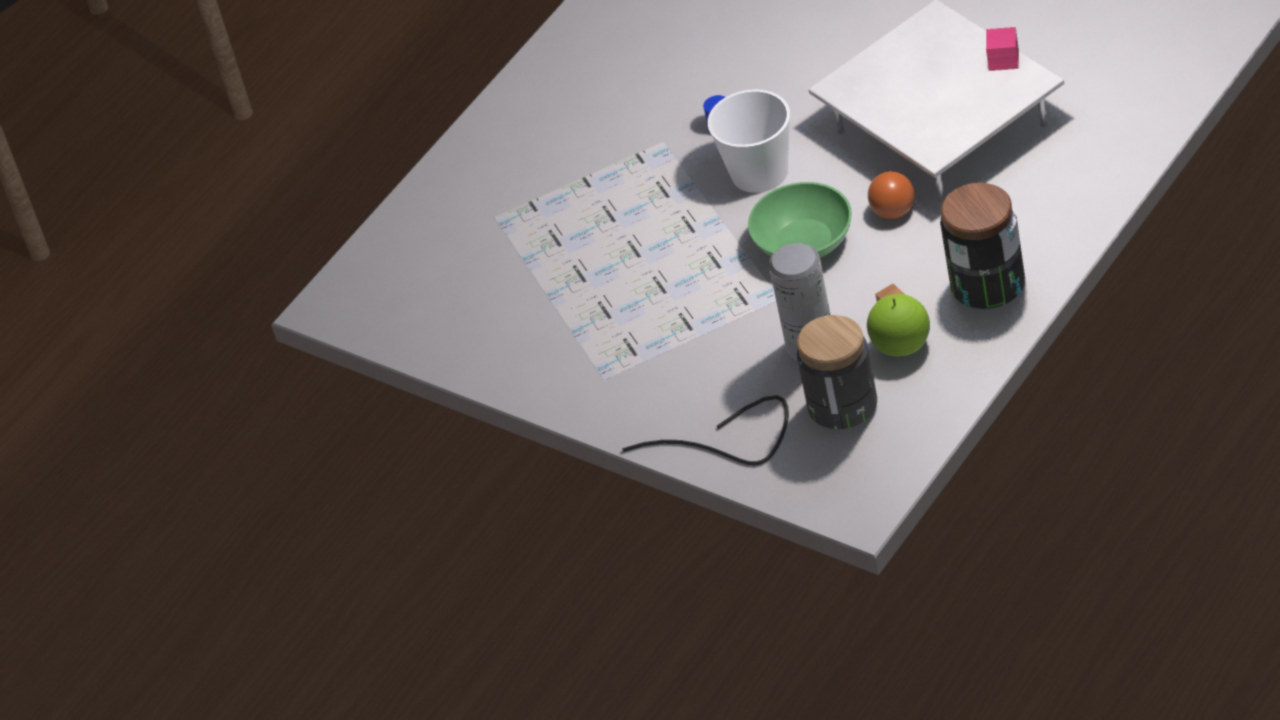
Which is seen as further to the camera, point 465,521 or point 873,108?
point 465,521

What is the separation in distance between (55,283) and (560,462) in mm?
882

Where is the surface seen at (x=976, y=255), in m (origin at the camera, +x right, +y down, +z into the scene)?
(0.349, -0.108, 4.126)

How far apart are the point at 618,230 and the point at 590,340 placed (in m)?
0.166

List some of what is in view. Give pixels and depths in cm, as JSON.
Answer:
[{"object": "cup", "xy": [752, 138], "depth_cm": 439.8}]

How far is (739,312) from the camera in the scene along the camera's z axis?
4.248 meters

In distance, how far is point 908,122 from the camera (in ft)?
14.138

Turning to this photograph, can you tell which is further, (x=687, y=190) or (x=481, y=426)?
(x=481, y=426)

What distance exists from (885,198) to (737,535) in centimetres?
102.0

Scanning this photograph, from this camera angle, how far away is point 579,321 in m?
4.279

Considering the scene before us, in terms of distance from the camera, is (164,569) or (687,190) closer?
(687,190)

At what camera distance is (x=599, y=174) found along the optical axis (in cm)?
443.4

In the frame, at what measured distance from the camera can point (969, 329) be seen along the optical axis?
4.174 metres

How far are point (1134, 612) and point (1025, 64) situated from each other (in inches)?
36.92

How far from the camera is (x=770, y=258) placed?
4.109 meters

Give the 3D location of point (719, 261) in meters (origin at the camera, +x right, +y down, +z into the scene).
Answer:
(0.086, -0.107, 4.306)

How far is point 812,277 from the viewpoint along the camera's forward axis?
4.090m

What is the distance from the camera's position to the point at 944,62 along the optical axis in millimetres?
4366
